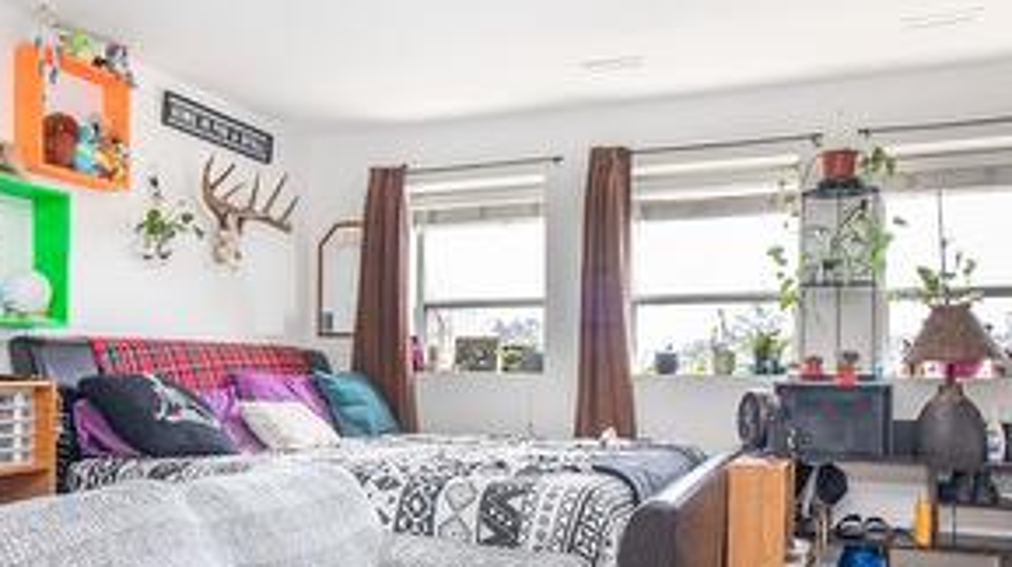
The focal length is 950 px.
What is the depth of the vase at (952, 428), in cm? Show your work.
Edges: (951, 382), (951, 473)
True size ≈ 38.6 cm
Size in the image = 473 - 382 = 91 px
Distance = focal length * true size / size in the image = 950 * 38.6 / 91 = 403.0 cm
